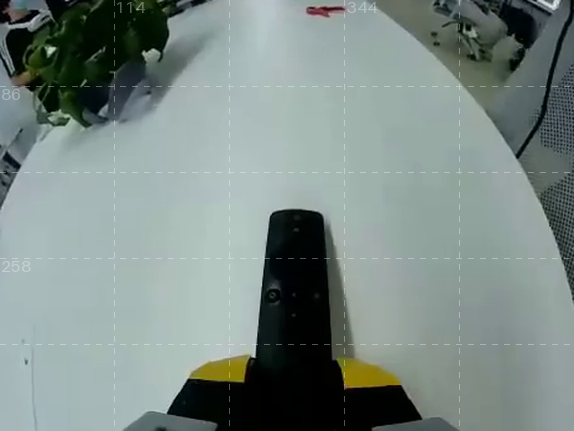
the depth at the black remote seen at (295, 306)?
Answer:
about 11.8 cm
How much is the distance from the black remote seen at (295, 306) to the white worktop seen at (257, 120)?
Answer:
about 19.9 cm
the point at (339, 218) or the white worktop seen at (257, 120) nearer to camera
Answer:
the point at (339, 218)
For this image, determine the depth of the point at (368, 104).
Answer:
about 24.0 cm
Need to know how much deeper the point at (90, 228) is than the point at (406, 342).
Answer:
about 10.3 cm
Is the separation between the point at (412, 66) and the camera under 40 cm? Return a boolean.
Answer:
true
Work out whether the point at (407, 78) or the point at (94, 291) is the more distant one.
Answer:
the point at (407, 78)
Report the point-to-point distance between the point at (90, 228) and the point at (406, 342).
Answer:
about 32.7 cm
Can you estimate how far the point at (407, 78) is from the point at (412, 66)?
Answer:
about 3.9 cm
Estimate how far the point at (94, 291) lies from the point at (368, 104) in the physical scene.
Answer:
about 33.5 cm
